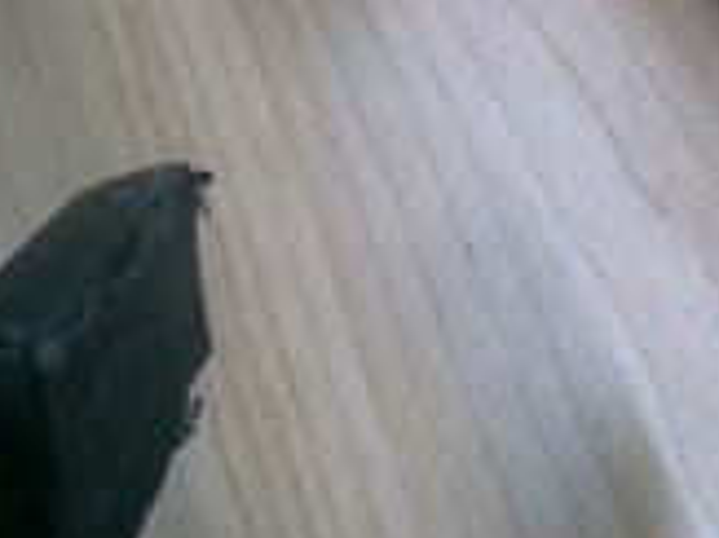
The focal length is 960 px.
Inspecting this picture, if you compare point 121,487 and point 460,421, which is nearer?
point 121,487

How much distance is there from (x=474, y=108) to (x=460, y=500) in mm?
68

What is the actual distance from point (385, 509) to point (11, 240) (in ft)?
0.257

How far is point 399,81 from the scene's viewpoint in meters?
0.174

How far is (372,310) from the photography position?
161mm

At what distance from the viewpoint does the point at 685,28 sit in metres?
0.174

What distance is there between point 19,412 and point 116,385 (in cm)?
1.1

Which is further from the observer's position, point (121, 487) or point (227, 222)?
point (227, 222)

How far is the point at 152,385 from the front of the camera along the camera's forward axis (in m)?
0.087

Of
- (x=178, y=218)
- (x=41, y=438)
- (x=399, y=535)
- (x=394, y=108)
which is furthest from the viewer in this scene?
(x=394, y=108)

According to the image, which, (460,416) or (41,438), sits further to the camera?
(460,416)

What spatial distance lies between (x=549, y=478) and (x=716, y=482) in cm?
2.6

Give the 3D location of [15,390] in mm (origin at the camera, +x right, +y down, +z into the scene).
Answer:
(-23, 8, 68)

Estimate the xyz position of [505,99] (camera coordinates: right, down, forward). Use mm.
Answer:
(27, -31, 172)

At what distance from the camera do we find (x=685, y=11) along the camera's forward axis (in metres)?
0.175

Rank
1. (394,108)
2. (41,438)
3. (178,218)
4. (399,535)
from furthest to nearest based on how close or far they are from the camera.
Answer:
(394,108)
(399,535)
(178,218)
(41,438)

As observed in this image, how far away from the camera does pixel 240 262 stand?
16.6 cm

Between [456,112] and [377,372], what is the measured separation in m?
0.049

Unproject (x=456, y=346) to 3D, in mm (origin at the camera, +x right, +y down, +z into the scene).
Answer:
(16, 12, 158)

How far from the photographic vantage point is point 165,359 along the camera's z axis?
0.295ft

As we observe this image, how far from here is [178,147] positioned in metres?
0.173

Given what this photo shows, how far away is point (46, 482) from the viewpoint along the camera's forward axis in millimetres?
71
